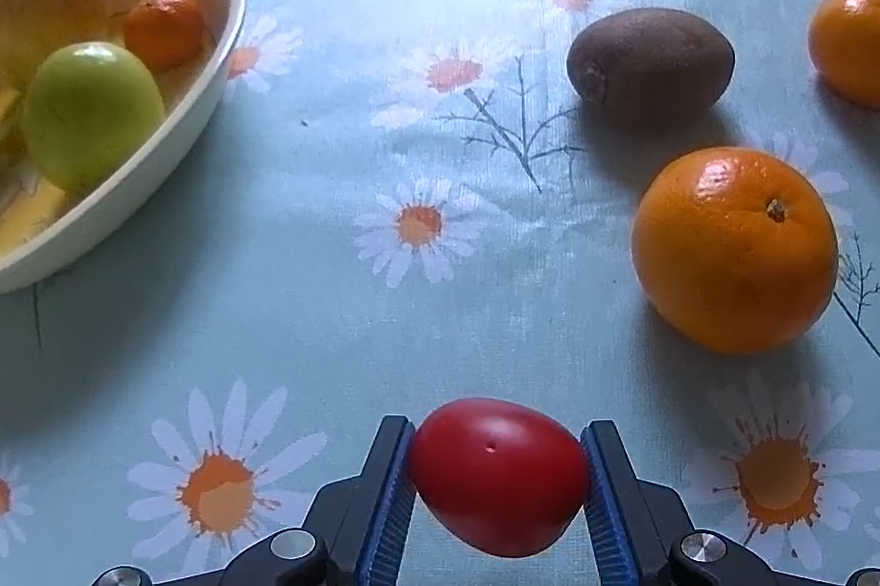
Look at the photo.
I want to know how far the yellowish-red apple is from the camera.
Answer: 0.174 m
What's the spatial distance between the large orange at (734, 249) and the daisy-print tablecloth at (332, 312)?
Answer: 0.113 m
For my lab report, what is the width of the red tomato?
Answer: 0.034 m
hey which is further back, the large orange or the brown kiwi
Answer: the brown kiwi
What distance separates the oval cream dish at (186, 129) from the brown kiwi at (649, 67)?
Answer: 0.155 m
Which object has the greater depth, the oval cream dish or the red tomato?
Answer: the oval cream dish
